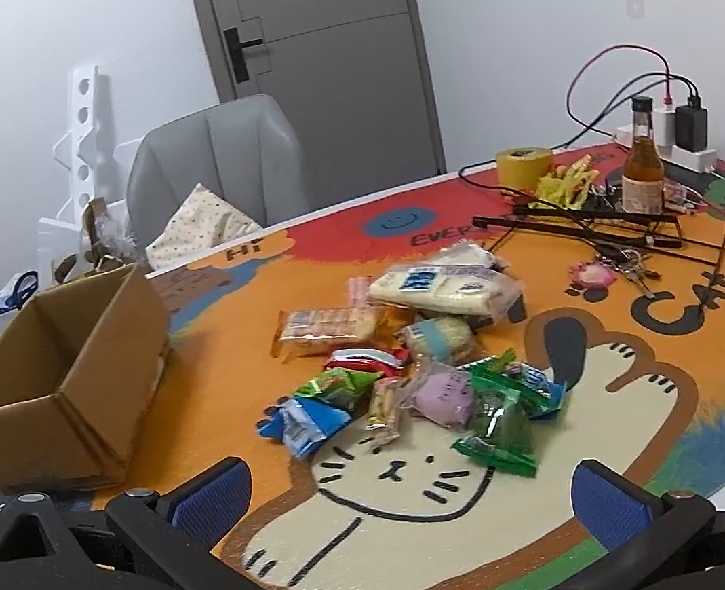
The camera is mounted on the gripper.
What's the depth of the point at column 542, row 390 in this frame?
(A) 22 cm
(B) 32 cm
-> B
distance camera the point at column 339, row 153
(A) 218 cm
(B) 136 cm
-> A
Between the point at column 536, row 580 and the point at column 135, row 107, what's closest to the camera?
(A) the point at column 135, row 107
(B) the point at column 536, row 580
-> B
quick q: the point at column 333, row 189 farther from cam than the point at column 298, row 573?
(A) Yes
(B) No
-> A
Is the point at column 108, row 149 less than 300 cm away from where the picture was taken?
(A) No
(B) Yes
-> B
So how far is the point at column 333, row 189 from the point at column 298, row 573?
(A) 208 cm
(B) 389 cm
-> A
